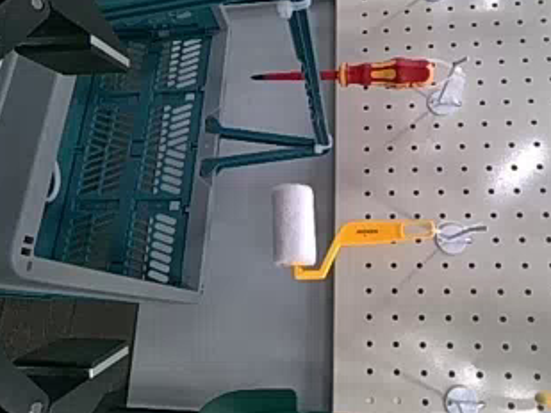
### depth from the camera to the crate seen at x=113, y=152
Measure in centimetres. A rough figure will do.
41 cm

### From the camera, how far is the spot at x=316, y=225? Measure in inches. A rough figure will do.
20 in

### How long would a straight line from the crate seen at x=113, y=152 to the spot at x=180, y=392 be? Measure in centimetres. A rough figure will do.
30 cm

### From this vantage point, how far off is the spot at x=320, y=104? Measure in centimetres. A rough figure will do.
29 cm

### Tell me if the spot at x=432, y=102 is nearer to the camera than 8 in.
No

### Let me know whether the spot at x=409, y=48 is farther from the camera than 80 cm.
No

